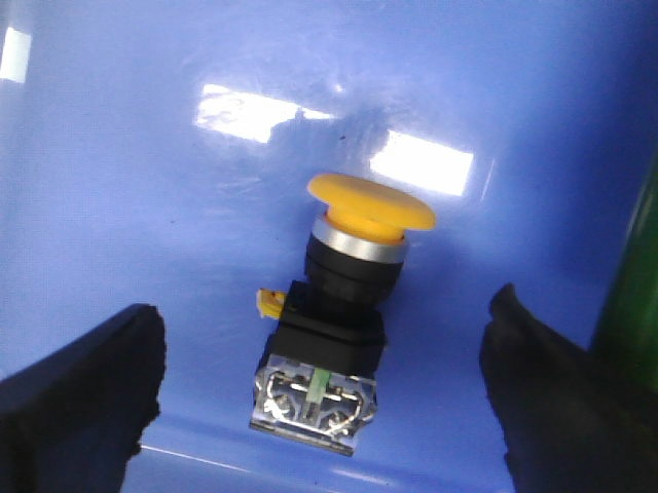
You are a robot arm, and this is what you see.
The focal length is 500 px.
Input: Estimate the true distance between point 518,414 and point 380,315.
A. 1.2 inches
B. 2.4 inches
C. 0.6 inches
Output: B.
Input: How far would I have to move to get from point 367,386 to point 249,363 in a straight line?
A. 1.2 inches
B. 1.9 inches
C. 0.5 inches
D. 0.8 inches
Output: B.
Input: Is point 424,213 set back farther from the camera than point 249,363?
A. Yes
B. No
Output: B.
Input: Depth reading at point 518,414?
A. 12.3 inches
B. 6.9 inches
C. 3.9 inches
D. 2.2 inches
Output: C.
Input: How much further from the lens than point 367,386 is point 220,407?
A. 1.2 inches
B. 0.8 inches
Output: A.
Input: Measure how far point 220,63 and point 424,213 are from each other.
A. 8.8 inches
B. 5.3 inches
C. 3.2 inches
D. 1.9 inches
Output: C.
